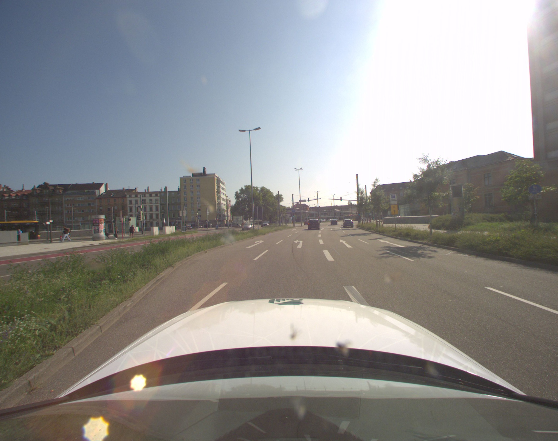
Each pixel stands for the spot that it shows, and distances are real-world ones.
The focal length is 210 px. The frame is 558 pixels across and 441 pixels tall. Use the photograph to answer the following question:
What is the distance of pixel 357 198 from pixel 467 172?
98.1ft

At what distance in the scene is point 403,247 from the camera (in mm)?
11097

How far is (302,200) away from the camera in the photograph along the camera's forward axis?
45.4 meters

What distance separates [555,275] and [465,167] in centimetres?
5393

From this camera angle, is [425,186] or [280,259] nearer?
[280,259]

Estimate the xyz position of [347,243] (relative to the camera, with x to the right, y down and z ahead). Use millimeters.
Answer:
(4253, 1563, 13817)

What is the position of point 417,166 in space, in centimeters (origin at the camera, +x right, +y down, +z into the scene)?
(868, -336, 1345)

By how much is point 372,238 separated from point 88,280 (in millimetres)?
16769

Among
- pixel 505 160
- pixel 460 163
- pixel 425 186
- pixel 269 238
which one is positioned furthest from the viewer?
pixel 460 163

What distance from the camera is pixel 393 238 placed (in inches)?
639

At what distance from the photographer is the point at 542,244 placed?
6700mm

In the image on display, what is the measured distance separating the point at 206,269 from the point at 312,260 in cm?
388

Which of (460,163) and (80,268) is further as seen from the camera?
(460,163)

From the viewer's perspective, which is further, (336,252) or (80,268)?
(336,252)

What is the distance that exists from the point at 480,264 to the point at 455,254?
1895 mm

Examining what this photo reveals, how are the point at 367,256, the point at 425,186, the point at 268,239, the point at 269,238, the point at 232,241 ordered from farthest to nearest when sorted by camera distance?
the point at 269,238
the point at 268,239
the point at 232,241
the point at 425,186
the point at 367,256

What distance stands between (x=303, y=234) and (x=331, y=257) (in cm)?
1419

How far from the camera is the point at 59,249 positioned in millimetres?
16031

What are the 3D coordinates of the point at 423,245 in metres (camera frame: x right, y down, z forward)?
(8.03, 1.47, 11.93)

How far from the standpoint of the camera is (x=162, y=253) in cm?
820

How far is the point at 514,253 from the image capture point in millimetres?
7051

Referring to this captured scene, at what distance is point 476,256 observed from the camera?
8204 millimetres

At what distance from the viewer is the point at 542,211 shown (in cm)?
1910
